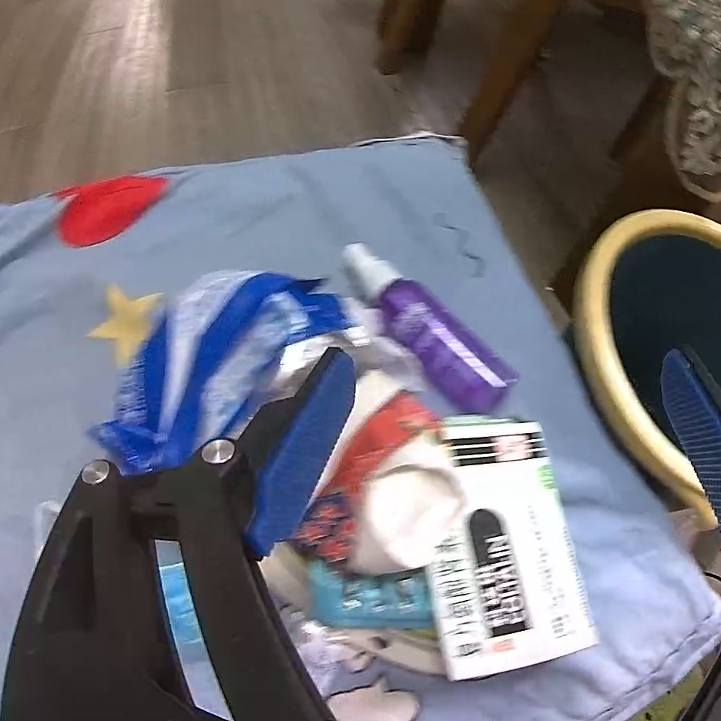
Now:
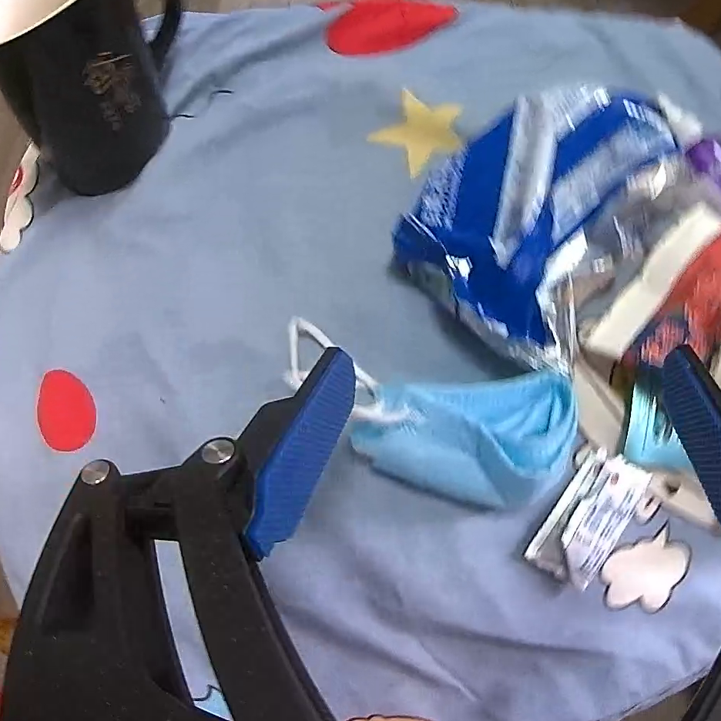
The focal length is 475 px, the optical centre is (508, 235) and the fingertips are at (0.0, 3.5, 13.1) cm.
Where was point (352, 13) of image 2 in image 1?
[80, 200]
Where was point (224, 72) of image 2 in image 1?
out of view
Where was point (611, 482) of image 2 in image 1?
[305, 642]
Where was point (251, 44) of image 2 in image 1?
[7, 242]
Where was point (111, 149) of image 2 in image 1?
out of view
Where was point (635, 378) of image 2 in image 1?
[310, 555]
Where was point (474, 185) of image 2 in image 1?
[151, 383]
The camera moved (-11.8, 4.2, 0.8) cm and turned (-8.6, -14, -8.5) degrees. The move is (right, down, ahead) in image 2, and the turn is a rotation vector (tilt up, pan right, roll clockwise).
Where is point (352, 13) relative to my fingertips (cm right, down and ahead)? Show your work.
Same point in image 1: (80, 200)
Lens distortion: too large to triangulate
Estimated depth ~ 25.7 cm
Right of the camera ~ -9.6 cm
Down from the camera ~ -13.6 cm
Offset = (right, down, depth) - fingertips = (-9.6, -13.6, 25.7) - (0.0, 3.5, 13.1) = (-9.6, -17.1, 12.6) cm
Between the fingers? no
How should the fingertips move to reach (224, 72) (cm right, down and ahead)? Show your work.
Same point in image 1: out of view, so can't triangulate
Estimated depth ~ 22.0 cm
Right of the camera ~ -15.9 cm
Down from the camera ~ -9.2 cm
Offset = (right, down, depth) - fingertips = (-15.9, -9.2, 22.0) - (0.0, 3.5, 13.1) = (-15.9, -12.7, 8.9) cm
Between the fingers? no
